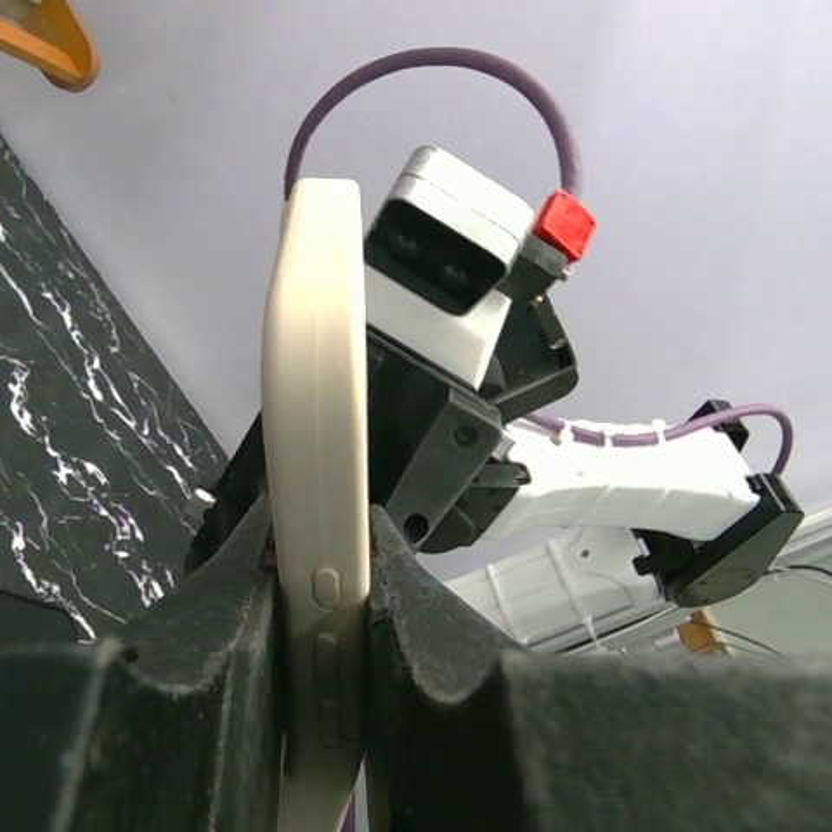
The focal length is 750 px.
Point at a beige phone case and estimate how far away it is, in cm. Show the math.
Position in the image: (316, 383)
Endpoints: (271, 506), (368, 504)
Size in pixels = √((368 - 271)² + (506 - 504)²) = 97 px
True size ≈ 1.2 cm
Distance = focal length × true size / size in pixels = 750 × 1.2 / 97 = 9.3 cm
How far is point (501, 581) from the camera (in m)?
0.559
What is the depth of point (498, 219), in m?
0.222
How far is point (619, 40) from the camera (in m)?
0.661
